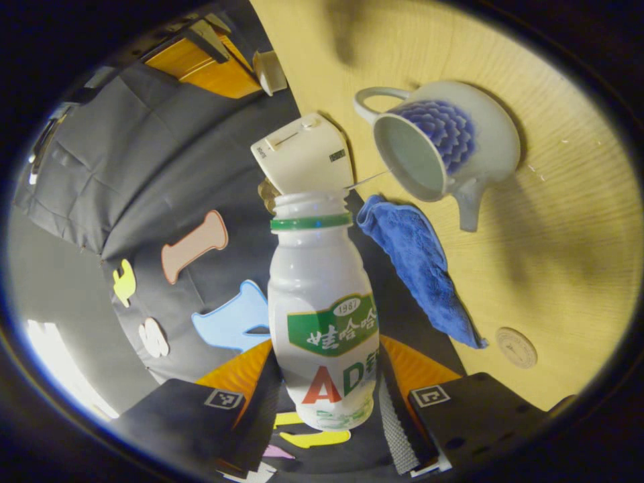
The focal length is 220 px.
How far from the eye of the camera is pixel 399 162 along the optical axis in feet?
0.399

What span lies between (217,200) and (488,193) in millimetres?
708

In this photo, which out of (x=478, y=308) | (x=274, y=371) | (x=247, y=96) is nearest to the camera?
(x=274, y=371)

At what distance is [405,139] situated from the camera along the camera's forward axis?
0.328 feet

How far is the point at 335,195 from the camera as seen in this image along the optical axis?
0.317ft

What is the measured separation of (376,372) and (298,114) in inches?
22.65

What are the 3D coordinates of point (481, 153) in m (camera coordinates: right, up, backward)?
(0.073, 0.047, -0.071)

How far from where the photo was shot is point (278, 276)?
0.094 metres

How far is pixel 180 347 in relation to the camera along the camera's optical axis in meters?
0.580

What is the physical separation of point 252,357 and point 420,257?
34.1cm

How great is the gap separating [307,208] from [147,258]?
0.905 meters

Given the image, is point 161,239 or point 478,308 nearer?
point 478,308

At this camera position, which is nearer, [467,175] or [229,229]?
[467,175]

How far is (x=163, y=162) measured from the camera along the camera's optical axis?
1.722 ft

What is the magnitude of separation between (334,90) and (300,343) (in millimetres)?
345

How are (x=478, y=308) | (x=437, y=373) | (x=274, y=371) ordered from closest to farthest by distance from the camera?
1. (x=437, y=373)
2. (x=274, y=371)
3. (x=478, y=308)

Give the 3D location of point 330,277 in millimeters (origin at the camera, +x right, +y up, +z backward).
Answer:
(4, -17, -89)

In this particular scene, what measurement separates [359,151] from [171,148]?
56.7 cm

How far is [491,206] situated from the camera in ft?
0.489

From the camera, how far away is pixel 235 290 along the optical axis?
581 millimetres

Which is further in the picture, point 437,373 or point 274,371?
point 274,371

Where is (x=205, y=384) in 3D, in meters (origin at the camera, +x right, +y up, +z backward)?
(-0.056, -0.077, -0.070)

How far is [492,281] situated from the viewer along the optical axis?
20.0 cm
